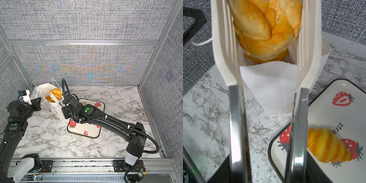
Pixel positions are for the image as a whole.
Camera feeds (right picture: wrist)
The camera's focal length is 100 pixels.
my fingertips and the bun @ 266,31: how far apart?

Looks like 102 millimeters.

